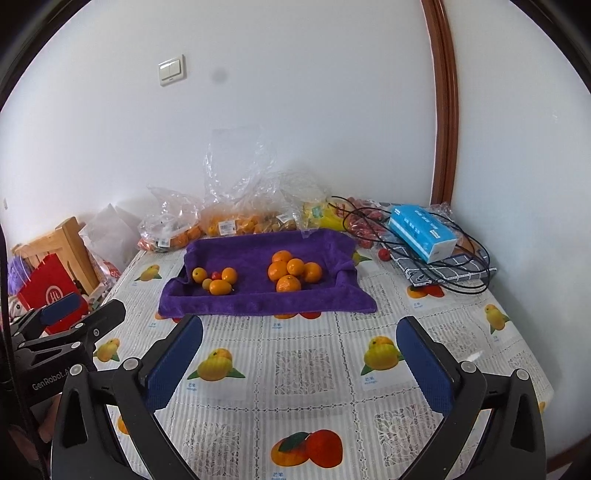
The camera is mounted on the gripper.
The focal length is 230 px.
d(the fruit-print tablecloth near (307, 369), the spot at (335, 429)): 9.7 cm
line length the spot at (333, 138) to the spot at (460, 348): 59.1 cm
camera depth of the fruit-print tablecloth near (307, 369): 28.6 cm
